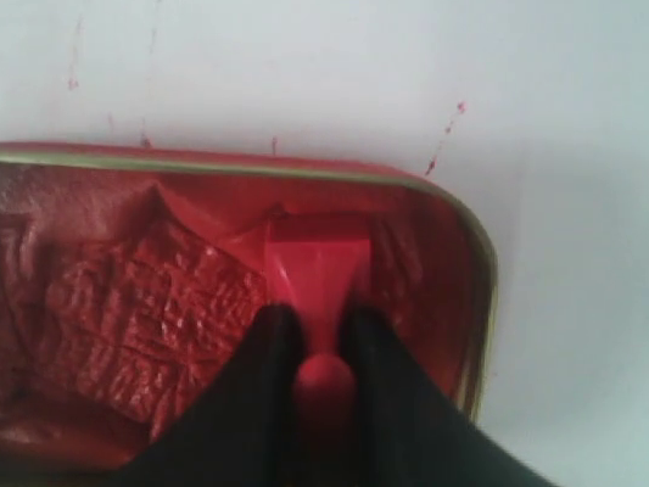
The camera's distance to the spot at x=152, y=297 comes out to 0.127 m.
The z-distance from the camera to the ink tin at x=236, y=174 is 0.118 m.
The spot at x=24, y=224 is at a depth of 0.120 m.
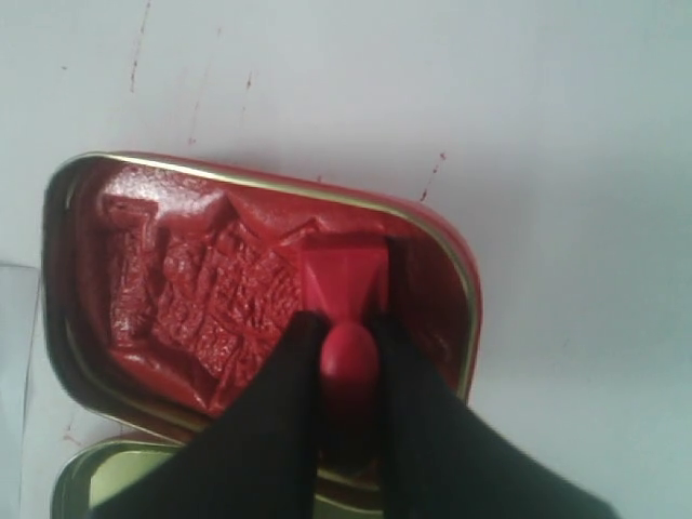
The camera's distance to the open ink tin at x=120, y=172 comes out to 0.168 m.
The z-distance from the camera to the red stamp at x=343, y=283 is 0.117 m.
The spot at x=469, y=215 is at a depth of 0.193 m.
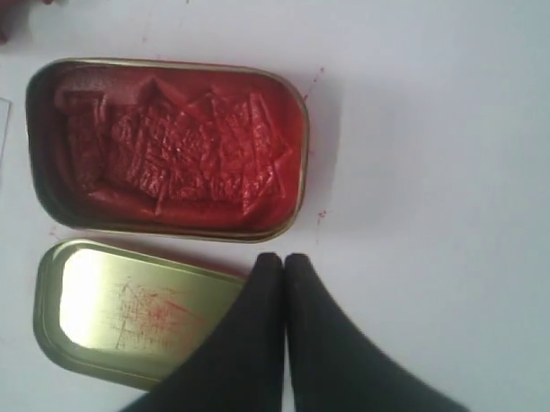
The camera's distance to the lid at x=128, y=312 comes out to 0.257 m.
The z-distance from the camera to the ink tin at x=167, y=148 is 0.216 m.
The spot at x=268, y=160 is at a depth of 0.210 m.
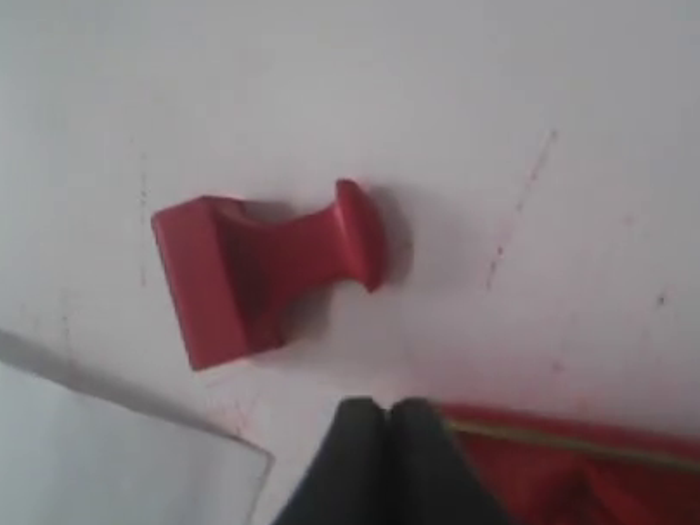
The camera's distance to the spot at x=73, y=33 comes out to 0.246 m.
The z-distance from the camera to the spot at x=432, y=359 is 0.202 m.
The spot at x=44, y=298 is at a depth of 0.250 m.
